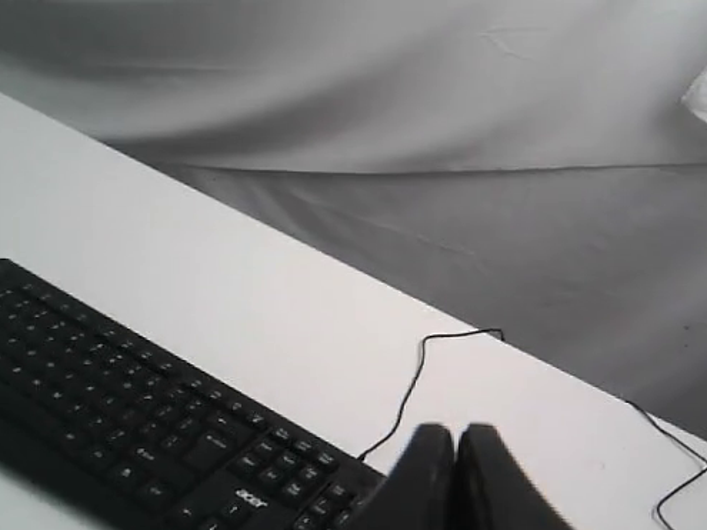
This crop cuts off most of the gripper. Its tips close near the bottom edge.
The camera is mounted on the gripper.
Q1. Need the left-right offset of the keyboard at (216, 485) wrt the fingertips.
A1. 14.9 centimeters left

Q2. I want to know how far the keyboard at (216, 485) is from the camera.
A2. 46.4 centimeters

